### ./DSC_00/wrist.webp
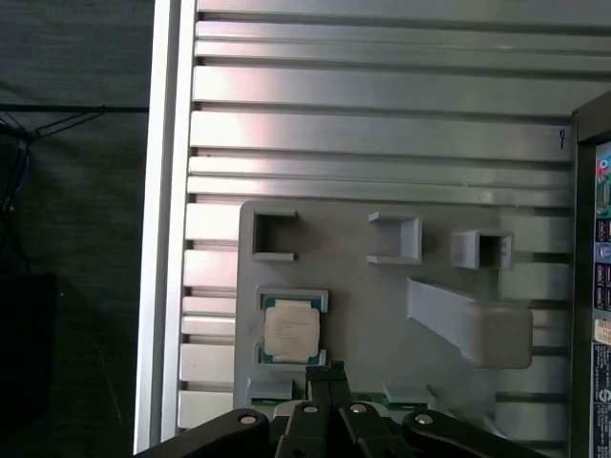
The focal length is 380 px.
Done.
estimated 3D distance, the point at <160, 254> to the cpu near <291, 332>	5 inches
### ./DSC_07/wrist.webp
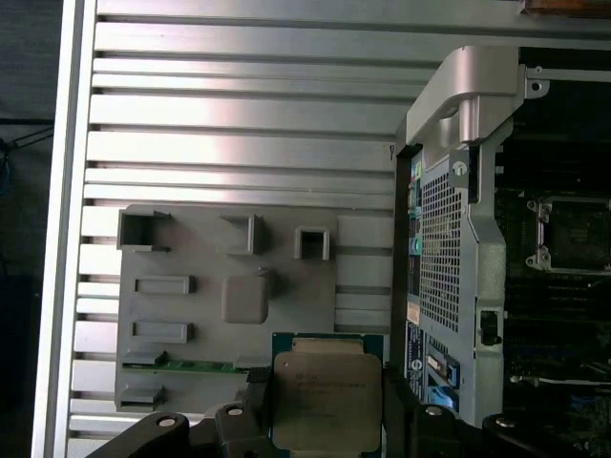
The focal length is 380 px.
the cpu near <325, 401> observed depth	6 inches
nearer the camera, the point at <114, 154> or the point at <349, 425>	the point at <349, 425>
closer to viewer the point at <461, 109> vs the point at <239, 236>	the point at <461, 109>
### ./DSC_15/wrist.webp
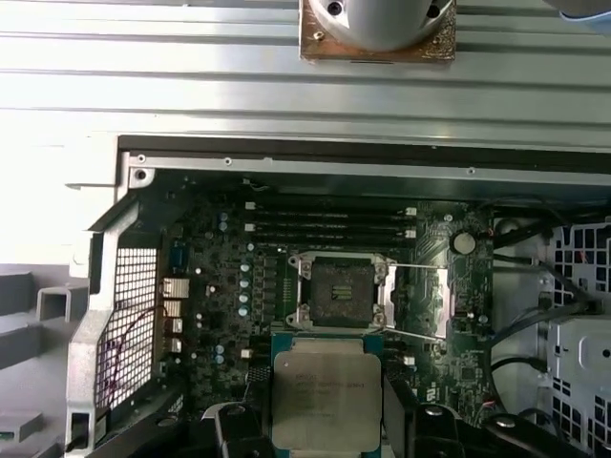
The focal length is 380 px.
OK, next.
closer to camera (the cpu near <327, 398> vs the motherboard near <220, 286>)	the cpu
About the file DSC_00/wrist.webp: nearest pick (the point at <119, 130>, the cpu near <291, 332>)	the cpu near <291, 332>
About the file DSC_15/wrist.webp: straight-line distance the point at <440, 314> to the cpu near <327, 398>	8 inches
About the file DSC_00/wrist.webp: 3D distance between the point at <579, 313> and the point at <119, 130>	49 inches
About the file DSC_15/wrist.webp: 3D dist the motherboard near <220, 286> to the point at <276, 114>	7 inches
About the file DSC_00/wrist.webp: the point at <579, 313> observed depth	12 inches
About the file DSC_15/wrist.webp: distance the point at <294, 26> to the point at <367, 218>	9 inches
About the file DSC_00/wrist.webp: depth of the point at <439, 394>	12 inches
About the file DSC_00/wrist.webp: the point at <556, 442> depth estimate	13 inches
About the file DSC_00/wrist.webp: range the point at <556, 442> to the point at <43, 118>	53 inches
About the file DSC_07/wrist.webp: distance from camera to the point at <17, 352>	47 inches
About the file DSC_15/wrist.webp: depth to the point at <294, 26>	15 inches
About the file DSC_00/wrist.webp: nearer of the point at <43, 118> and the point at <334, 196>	the point at <334, 196>
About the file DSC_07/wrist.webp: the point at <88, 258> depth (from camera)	15 inches
